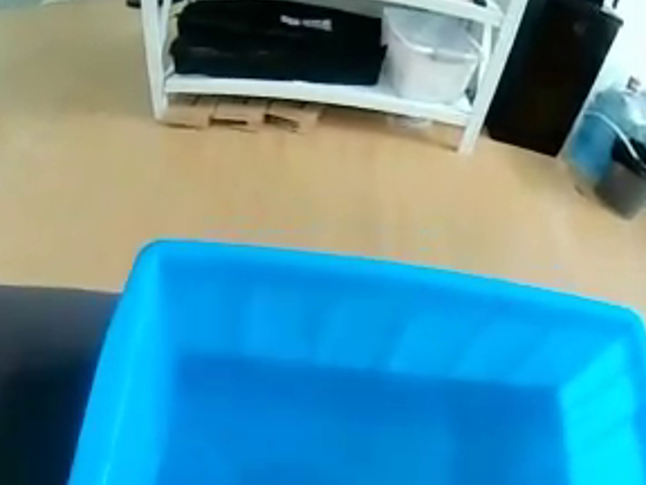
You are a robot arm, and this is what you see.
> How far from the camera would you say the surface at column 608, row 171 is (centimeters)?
151.8 centimeters
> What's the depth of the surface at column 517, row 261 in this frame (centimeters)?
129.5 centimeters
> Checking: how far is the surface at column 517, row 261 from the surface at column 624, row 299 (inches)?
16.3 inches
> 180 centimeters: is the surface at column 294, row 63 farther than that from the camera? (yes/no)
no
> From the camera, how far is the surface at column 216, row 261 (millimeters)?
173 millimeters
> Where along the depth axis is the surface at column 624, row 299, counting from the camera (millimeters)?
1287 millimeters
